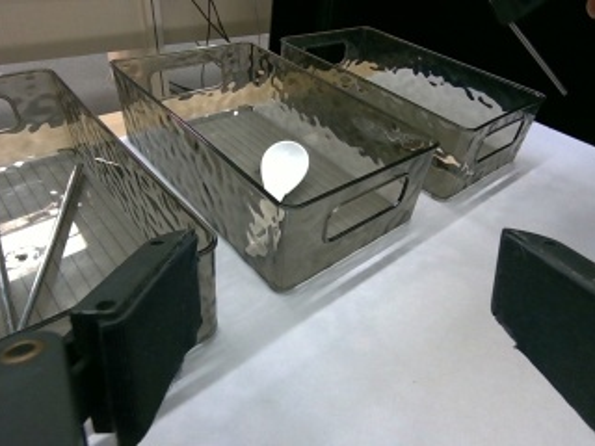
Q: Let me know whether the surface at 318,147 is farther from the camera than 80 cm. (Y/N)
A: N
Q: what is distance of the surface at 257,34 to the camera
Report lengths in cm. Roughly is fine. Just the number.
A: 177
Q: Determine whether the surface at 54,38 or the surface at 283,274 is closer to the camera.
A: surface at 283,274
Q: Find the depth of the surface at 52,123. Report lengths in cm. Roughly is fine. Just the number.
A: 36
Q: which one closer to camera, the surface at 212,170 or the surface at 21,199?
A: surface at 212,170
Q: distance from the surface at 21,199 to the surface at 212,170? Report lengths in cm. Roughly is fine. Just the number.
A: 17
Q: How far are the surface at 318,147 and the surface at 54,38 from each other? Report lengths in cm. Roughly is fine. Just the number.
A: 134
